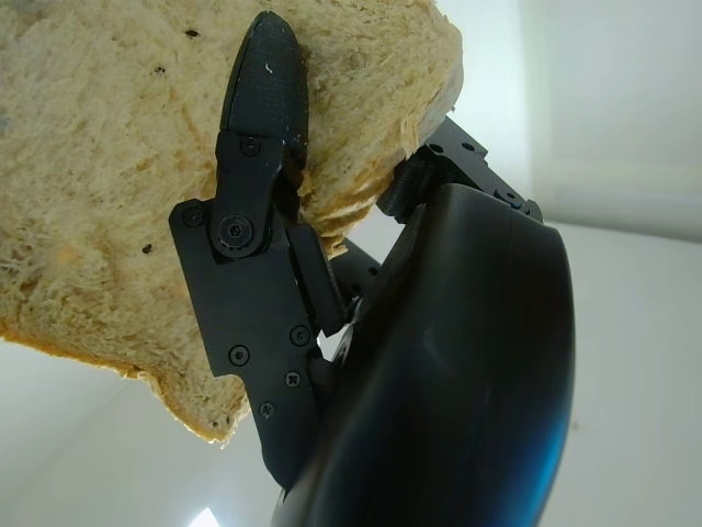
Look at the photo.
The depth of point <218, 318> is 7.8 cm.
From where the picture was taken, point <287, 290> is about 7.8 cm away.
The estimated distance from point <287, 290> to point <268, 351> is 1.5 cm.
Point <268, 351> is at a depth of 7.7 cm.
